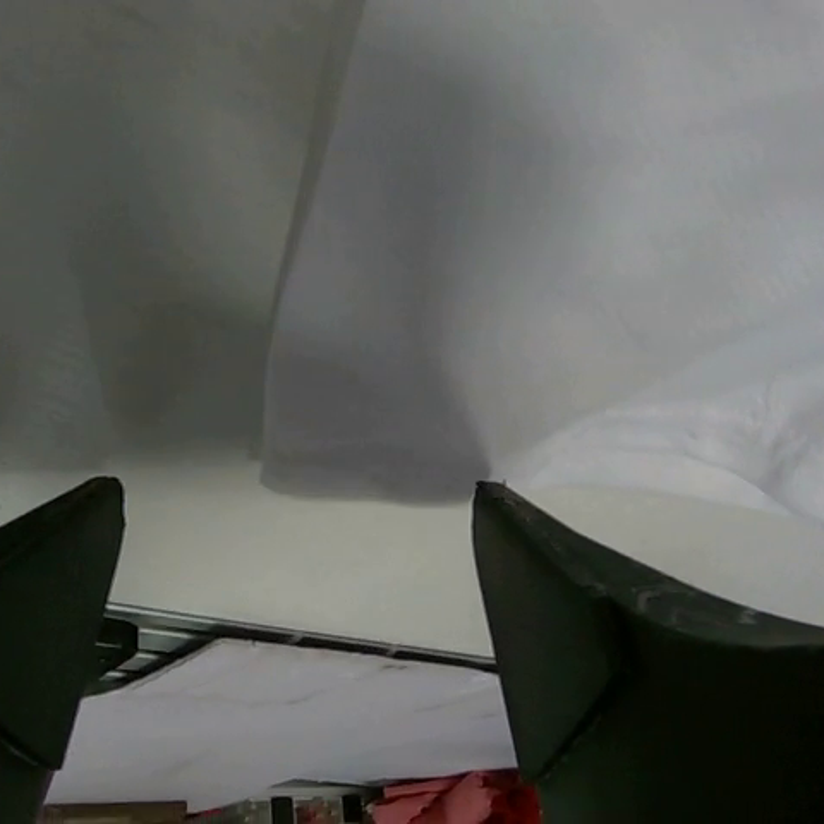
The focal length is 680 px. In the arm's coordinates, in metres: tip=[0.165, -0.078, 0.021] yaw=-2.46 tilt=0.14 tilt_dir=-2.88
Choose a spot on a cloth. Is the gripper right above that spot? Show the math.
Cloth: at (589, 256)
Where the gripper would land: (289, 453)
Error right in the picture: about 0.052 m
Error up in the picture: about 0.056 m
Picture right, in the arm's axes = (cos(yaw), sin(yaw)) = (cos(-2.46), sin(-2.46)) = (-0.777, -0.630)
Picture up, in the arm's axes = (-sin(yaw), cos(yaw)) = (0.630, -0.777)
Move = error right * picture right + error up * picture up = 0.052 * (-0.777, -0.630) + 0.056 * (0.630, -0.777) = (-0.005, -0.076) m
Target = tip + move = (0.165, -0.078) + (-0.005, -0.076) = (0.160, -0.154) m
Distance to move = sqrt((-0.005)^2 + (-0.076)^2) = 0.076 m
Lined up (within 0.02 m)? 0.076 >= 0.02, so no
